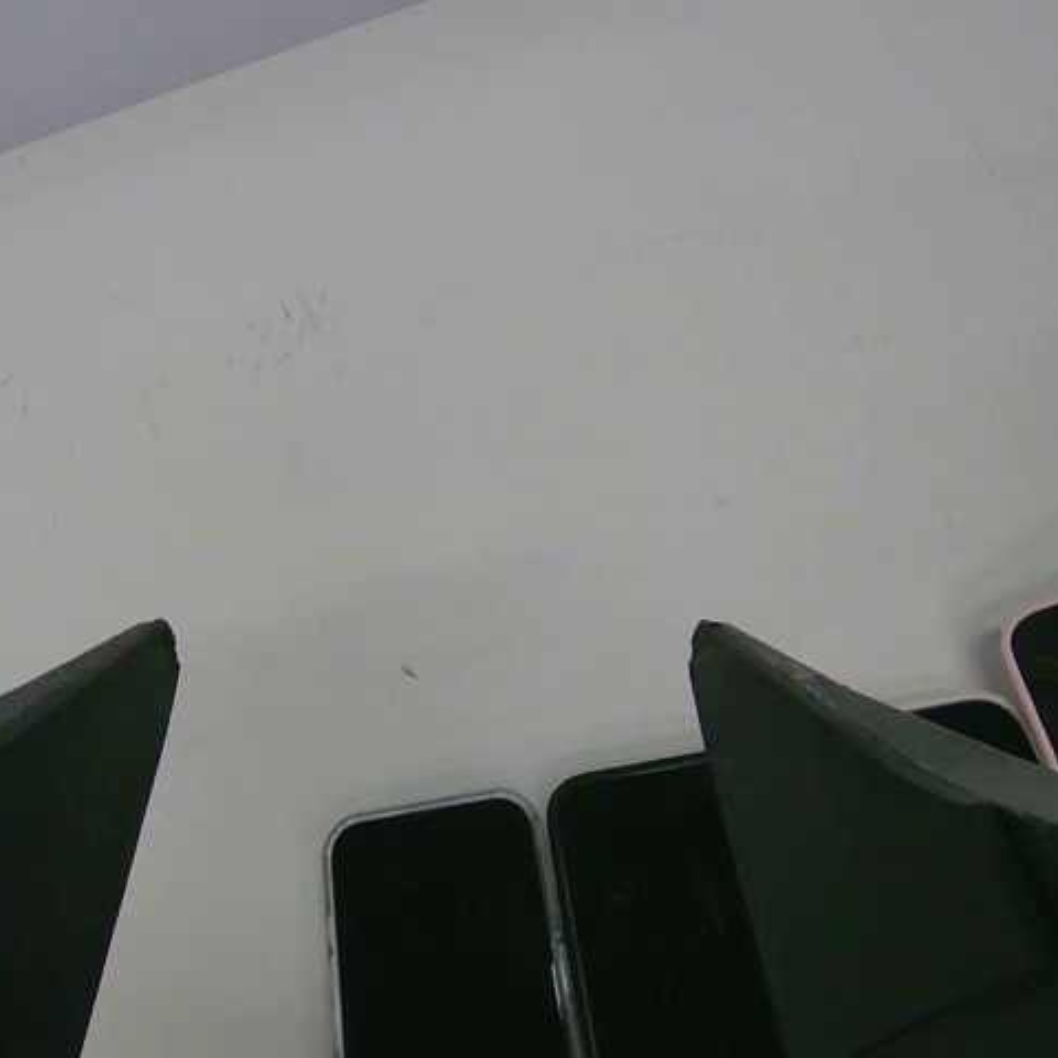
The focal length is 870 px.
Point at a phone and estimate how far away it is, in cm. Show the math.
Position in the image: (444, 915)
Edge pixels: (329, 941), (555, 923)
Size in the image = sqrt((555 - 329)**2 + (941 - 923)**2) = 227 px
Real size ~ 7.3 cm
Distance = focal length * real size / size in the image = 870 * 7.3 / 227 = 28.0 cm
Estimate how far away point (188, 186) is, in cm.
50.1
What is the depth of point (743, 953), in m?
0.248
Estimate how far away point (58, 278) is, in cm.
49.1
